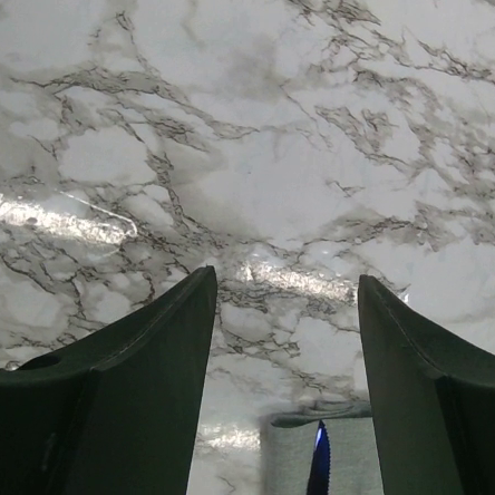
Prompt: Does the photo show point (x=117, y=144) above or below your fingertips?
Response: above

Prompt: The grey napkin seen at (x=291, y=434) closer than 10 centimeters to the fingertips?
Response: no

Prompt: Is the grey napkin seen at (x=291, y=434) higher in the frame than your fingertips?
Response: no

